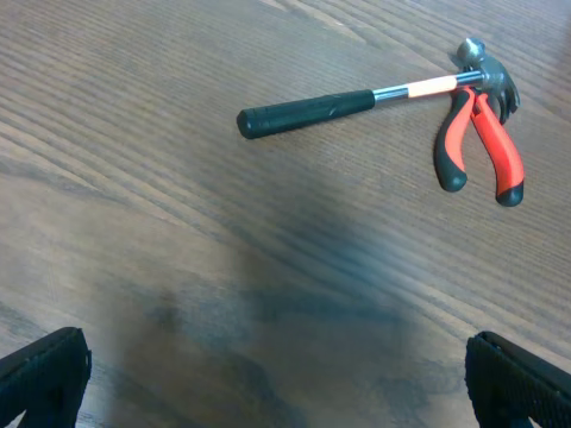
To reach the red-handled pliers at <470, 106>, the hand has to go right.
The up/down move of the end effector in its own frame that lines it up with the red-handled pliers at <470, 106> is 2.7 cm up.
The remaining forward travel before the fingers are even with the red-handled pliers at <470, 106> is 17.9 cm.
